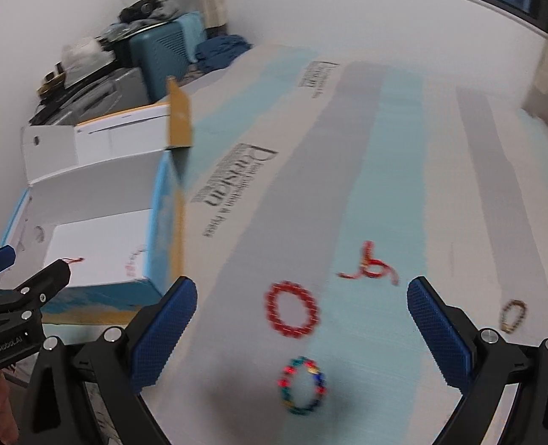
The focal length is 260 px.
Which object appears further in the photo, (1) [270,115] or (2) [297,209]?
(1) [270,115]

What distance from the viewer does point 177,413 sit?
243mm

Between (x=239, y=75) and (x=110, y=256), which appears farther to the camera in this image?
(x=239, y=75)

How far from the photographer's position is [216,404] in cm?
25.3

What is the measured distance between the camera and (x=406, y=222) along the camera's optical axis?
0.42 meters

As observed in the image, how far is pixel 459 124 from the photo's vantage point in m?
0.62

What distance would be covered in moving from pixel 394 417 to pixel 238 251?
1.057 ft

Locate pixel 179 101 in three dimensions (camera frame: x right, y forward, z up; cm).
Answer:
(-18.8, 44.2, 22.7)

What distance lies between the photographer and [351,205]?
0.45 m

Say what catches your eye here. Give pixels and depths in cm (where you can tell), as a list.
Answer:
- multicoloured bracelet [303, 386]
- grey-and-aqua striped cloth [400, 169]: 51.1 cm
- red bead bracelet [292, 309]

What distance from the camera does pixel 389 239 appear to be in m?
0.40

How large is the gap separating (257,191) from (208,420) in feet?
1.27

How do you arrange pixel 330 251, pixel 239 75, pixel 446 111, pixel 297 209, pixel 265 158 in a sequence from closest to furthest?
pixel 330 251 → pixel 297 209 → pixel 265 158 → pixel 446 111 → pixel 239 75

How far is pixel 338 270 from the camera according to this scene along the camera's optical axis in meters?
0.37

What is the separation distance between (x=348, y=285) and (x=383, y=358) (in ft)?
0.38

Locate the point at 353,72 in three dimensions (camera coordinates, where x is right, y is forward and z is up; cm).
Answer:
(28.0, 81.7, 55.3)

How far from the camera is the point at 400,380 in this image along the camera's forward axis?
25.3 cm

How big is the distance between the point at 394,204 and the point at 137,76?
37.00 inches
